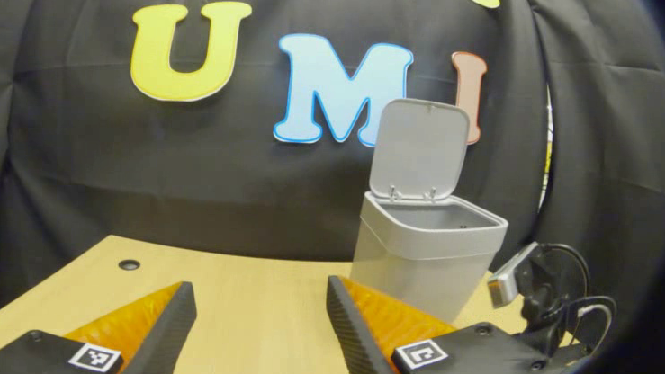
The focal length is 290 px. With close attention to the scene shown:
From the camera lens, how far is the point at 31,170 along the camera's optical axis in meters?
0.588

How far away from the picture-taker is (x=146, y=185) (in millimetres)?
711

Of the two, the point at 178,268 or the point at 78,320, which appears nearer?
the point at 78,320

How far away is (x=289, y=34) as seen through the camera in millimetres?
682

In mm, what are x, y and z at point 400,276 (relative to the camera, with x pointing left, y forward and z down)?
(-111, 417, 154)

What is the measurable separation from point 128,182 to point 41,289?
45.9 cm

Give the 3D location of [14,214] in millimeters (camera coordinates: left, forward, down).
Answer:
(1157, 573, 176)

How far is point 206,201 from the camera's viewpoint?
0.756 metres

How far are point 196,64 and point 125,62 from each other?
0.753 feet

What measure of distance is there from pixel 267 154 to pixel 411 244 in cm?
49.1

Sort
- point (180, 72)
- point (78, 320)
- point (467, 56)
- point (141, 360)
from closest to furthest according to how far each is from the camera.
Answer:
point (141, 360) < point (78, 320) < point (180, 72) < point (467, 56)

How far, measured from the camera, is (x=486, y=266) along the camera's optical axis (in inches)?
17.39

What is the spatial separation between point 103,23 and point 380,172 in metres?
0.943

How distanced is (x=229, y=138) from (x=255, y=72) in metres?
0.219

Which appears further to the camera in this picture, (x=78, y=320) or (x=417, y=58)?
(x=417, y=58)

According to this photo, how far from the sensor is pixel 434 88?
2.629 feet

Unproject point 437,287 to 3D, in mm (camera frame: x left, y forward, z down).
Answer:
(-182, 427, 185)

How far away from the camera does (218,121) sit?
70.0 cm

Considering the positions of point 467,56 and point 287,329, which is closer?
point 287,329

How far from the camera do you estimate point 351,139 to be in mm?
766

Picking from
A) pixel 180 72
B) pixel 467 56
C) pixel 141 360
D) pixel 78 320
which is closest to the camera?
pixel 141 360

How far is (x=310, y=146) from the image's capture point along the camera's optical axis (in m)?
0.757

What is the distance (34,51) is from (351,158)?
1.189 meters
